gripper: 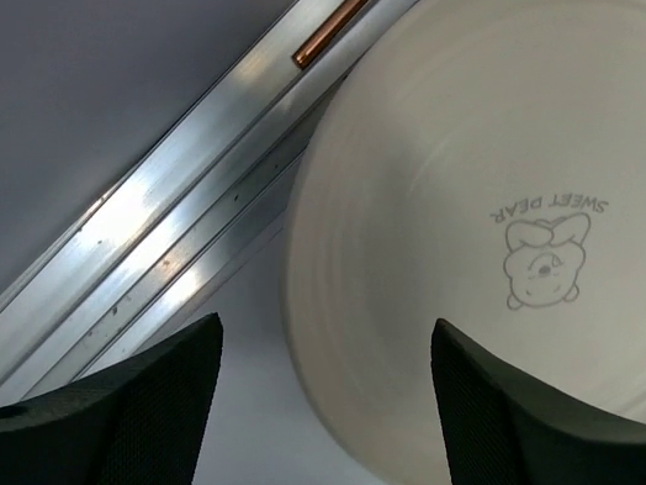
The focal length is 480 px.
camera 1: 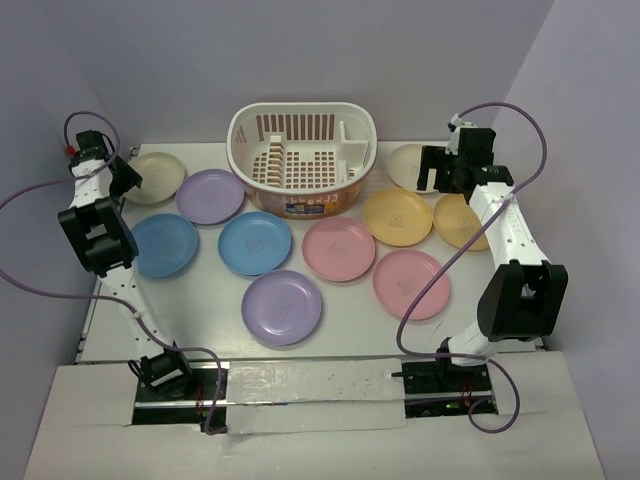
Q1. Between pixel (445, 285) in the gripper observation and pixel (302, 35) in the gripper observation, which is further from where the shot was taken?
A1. Pixel (445, 285) in the gripper observation is the farther one.

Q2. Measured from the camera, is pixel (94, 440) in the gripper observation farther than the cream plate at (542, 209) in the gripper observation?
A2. no

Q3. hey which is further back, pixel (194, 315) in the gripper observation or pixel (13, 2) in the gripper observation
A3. Pixel (194, 315) in the gripper observation.

